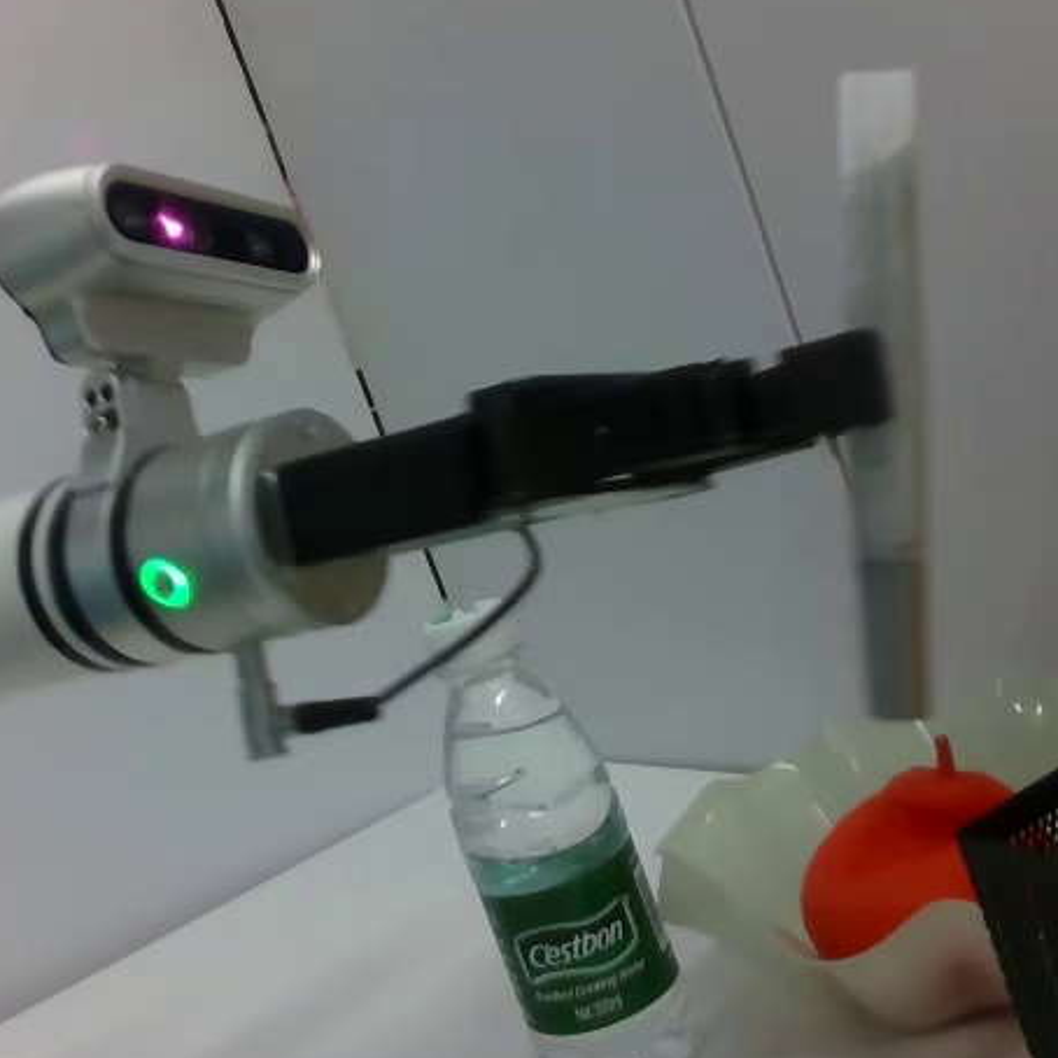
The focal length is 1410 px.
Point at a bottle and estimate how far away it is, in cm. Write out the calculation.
Location: (539, 819)
Edges: (479, 892), (631, 837)
Span in pixels = √((631 - 479)² + (892 - 837)²) = 162 px
Actual span ≈ 5.7 cm
Distance from the camera = focal length · actual span / span in pixels = 1410 · 5.7 / 162 = 49.6 cm
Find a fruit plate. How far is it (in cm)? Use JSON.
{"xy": [735, 854], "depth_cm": 57.3}
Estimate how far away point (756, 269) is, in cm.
65.0
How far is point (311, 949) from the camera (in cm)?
76.2
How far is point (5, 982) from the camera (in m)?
0.852
